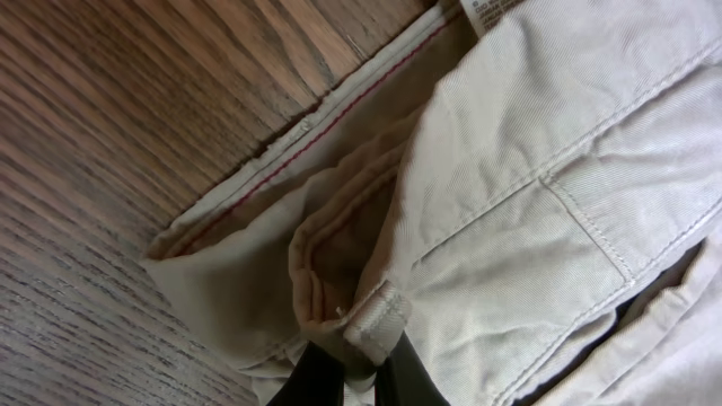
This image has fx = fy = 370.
Q: Estimate depth: point 543,86. Roughly is fine.
A: About 126 mm.
Q: How far back from point 235,82 is the shorts seen at 530,169 along the optical axis? Roughly is fine.
A: About 31 mm.
Q: Estimate how far point 543,86 lies from the shorts seen at 530,169 in the physical scene. Roughly is fine.
A: About 29 mm.
Q: Work out how far point 157,146 is from the camera's viewpoint. Roughly is fine.
A: About 97 mm.
Q: Next, the distance between point 608,204 and point 235,82. Roughly is fine.
A: About 146 mm.
Q: Which has the lower depth value, point 241,261 or point 608,204?
A: Point 241,261.
Q: what's the real distance point 157,146 to point 499,350
Roughly is fine.
A: About 135 mm.
